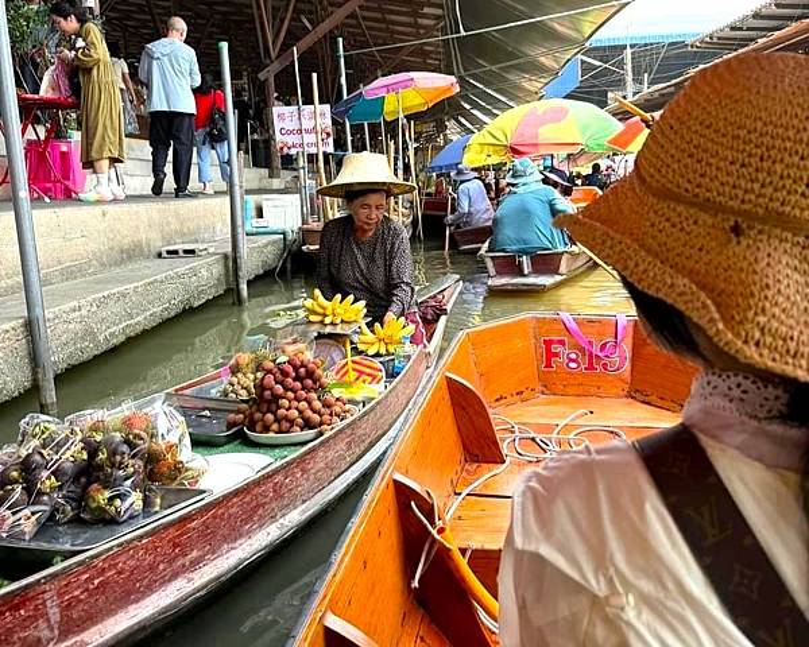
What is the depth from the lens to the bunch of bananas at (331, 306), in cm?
375.6
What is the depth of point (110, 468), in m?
2.371
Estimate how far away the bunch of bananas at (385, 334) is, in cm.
390.8
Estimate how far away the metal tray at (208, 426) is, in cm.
320.5
